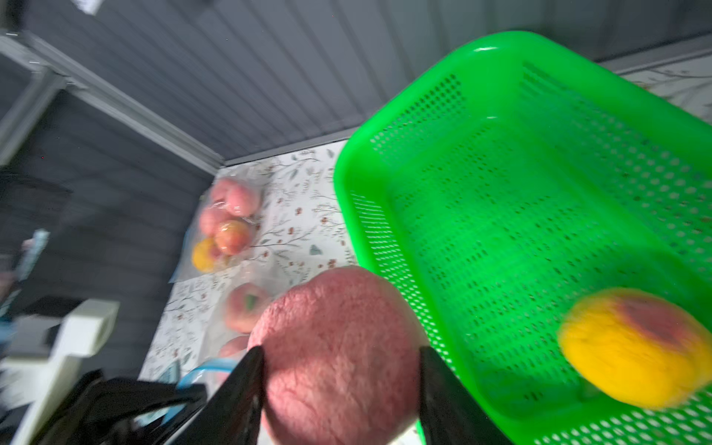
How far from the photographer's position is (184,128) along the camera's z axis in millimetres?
669

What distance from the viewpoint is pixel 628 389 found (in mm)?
167

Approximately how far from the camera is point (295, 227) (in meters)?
0.496

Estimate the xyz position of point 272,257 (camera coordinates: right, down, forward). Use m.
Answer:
(-0.147, 0.073, 0.504)

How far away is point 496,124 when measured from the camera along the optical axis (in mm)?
339

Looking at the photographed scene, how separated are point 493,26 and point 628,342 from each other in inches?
12.81

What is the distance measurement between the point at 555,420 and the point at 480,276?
0.413 ft

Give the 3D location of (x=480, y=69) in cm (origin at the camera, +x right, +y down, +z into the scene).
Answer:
(16.2, -16.6, 29.8)

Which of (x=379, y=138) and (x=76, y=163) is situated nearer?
(x=379, y=138)

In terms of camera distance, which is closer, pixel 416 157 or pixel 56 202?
pixel 416 157

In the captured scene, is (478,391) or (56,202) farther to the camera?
(56,202)

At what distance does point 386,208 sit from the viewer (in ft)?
1.235

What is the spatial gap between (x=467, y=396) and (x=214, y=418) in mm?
67

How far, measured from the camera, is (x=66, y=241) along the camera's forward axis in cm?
54.6

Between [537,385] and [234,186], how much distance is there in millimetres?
580

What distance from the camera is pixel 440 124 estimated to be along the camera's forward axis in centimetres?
34.6

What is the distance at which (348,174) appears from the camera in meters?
0.338

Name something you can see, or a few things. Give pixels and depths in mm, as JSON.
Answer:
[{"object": "fuzzy pink peach", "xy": [335, 307], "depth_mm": 89}, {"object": "green perforated basket", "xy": [346, 166], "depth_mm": 337}]
